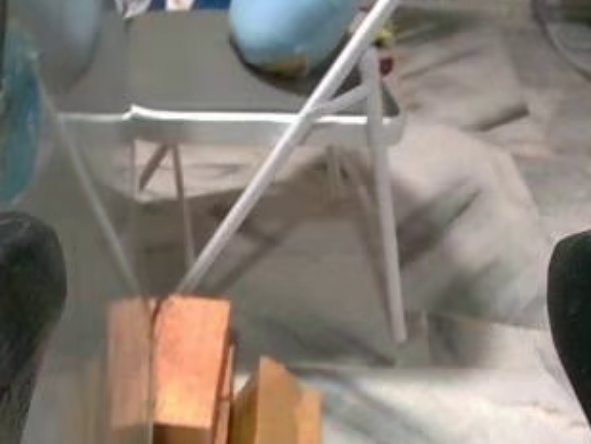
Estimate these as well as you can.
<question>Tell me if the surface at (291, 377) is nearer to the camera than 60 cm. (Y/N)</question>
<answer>N</answer>
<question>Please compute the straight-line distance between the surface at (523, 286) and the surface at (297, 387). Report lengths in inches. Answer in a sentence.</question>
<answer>The distance from the surface at (523, 286) to the surface at (297, 387) is 19.2 in.</answer>
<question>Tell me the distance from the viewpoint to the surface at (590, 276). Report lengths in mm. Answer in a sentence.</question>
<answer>The surface at (590, 276) lies at roughly 94 mm from the camera.</answer>
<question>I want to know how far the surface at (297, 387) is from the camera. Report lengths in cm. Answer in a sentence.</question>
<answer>The range from the camera to the surface at (297, 387) is 107.0 cm.</answer>
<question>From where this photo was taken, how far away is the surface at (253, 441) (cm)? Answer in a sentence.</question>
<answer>Looking through the camera, the surface at (253, 441) is about 93.4 cm away.</answer>
